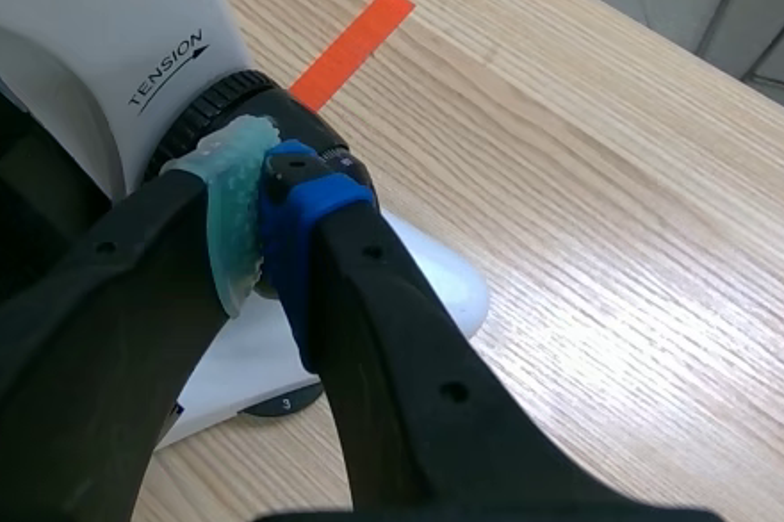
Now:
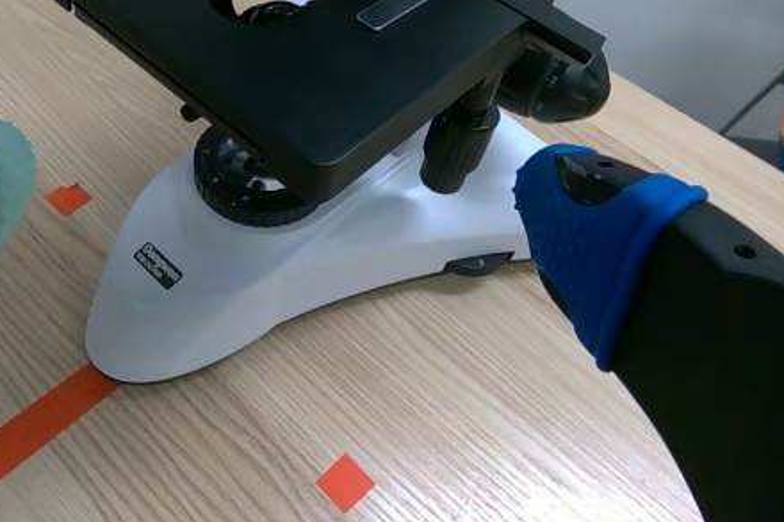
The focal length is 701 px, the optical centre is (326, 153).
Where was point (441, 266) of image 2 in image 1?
[233, 414]
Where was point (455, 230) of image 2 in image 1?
[221, 402]
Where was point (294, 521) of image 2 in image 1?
out of view
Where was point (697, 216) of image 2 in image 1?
on the gripper
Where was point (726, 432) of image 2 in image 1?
on the gripper
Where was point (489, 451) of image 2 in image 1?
out of view
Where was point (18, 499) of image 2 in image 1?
out of view
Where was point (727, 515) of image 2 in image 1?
on the gripper
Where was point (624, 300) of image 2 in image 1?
on the gripper
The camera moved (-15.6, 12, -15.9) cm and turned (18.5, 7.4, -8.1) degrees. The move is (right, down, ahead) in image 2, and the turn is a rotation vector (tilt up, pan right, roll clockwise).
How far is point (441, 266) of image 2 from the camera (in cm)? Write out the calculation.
Same point in image 1: (233, 414)
Lens distortion: small
Without the rotation = (233, 414) rotated by (-18.5, -7.4, 8.1) degrees = (45, 705)
Parallax in y = 705 - 266 = 439 px
Pixels from centre = 705 - 153 = 552 px
Depth = (focal length * move down - pixels from centre * move ahead) / parallax = (701 * 12 - 552 * (-15.9)) / 439 = (8412 - (-8776.8)) / 439 = 17188.8 / 439 = 39.2 cm
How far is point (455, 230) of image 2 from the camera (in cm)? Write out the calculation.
Same point in image 1: (221, 402)
Lens distortion: small
Without the rotation = (221, 402) rotated by (-18.5, -7.4, 8.1) degrees = (34, 686)
Parallax in y = 686 - 230 = 456 px
Pixels from centre = 686 - 153 = 533 px
Depth = (focal length * move down - pixels from centre * move ahead) / parallax = (701 * 12 - 533 * (-15.9)) / 456 = (8412 - (-8474.7)) / 456 = 16886.7 / 456 = 37.0 cm
